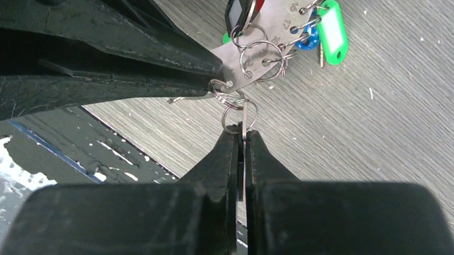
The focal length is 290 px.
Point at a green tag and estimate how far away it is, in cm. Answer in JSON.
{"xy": [331, 27], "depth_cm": 18.9}
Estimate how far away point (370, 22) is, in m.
0.200
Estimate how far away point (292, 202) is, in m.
0.033
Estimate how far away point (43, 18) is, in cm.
8.1
